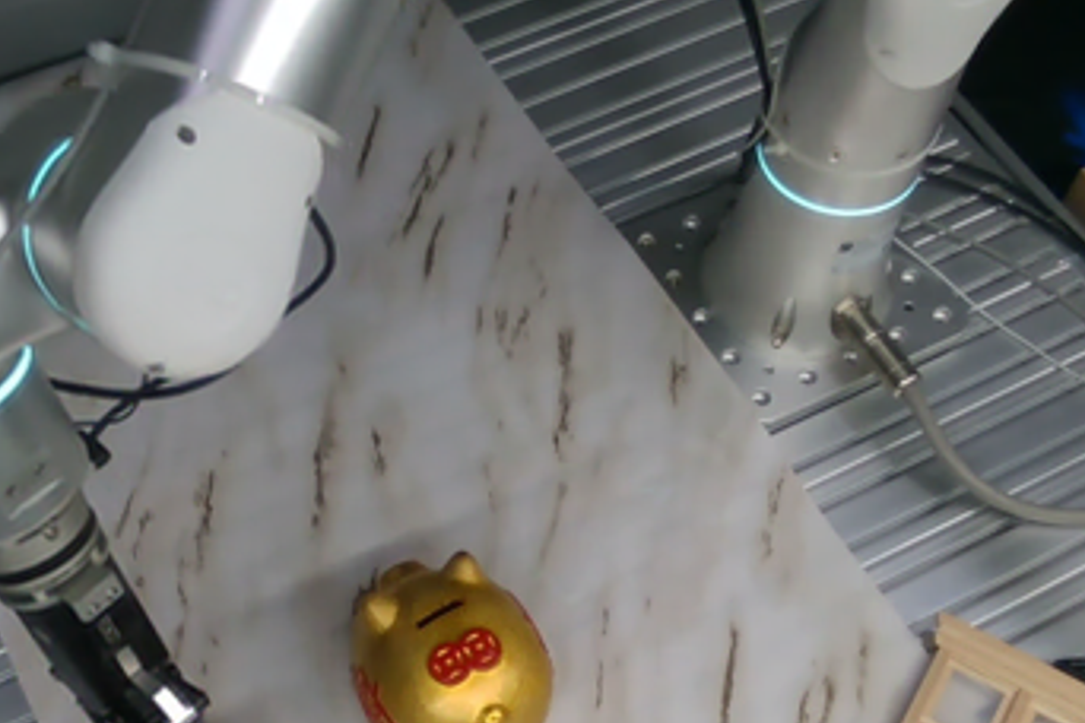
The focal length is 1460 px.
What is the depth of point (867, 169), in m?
1.03
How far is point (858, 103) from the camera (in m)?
0.98
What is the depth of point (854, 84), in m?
0.97
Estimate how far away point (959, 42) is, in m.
0.94
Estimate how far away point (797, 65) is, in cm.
100.8
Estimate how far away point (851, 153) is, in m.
1.02
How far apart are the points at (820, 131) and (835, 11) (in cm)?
9.1
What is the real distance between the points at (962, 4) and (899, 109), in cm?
9.1
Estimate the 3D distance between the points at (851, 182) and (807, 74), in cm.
8.9
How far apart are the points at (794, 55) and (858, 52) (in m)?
0.07
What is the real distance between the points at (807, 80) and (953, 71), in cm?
9.5
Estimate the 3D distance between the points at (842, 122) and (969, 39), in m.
0.10
